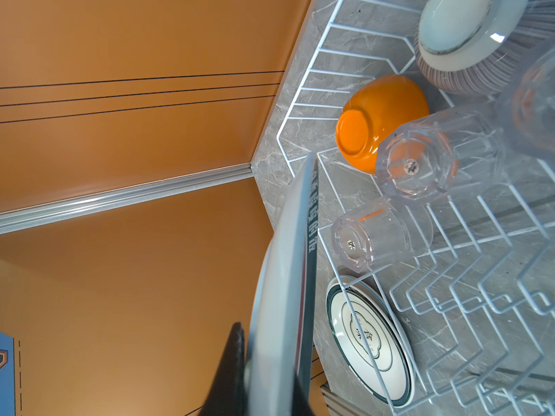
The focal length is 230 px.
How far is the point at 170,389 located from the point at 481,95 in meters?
0.830

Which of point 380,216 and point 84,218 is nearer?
point 380,216

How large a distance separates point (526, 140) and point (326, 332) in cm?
60.2

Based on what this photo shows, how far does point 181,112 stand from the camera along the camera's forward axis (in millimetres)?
551

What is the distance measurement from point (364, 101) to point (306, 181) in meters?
0.225

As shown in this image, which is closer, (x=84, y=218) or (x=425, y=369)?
(x=425, y=369)

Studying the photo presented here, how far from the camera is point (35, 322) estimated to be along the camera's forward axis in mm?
568

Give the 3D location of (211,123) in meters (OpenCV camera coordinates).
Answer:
(-0.186, -0.221, 0.631)

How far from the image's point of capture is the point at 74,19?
312 mm

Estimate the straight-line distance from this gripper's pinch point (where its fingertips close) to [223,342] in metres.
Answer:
0.708

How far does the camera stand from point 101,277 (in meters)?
0.649

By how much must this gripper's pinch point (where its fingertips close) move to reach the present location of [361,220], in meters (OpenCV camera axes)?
(0.105, -0.035, 0.186)

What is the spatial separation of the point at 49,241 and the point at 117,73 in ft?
1.804

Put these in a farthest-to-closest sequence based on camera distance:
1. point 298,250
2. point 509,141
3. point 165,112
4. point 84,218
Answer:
point 84,218 → point 165,112 → point 509,141 → point 298,250

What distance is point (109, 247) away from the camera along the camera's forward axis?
26.83 inches

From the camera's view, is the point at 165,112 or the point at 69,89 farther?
the point at 165,112

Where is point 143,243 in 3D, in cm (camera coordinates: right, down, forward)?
(-43.5, 10.6, 71.6)

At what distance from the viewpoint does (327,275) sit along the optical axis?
570mm

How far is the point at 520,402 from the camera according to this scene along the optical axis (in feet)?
0.937

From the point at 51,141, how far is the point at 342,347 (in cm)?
77.0

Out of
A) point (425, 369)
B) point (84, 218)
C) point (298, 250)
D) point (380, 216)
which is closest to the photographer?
point (298, 250)

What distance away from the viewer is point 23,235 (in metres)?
0.616

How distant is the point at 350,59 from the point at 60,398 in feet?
3.103

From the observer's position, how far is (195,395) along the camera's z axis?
0.637 m

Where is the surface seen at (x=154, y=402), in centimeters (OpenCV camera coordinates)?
(-32.7, 48.2, 60.2)

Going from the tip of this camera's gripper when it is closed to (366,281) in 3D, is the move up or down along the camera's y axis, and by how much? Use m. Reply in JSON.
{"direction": "down", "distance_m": 0.080}

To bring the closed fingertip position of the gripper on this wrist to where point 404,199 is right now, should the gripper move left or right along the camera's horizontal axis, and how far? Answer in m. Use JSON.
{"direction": "right", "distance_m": 0.123}
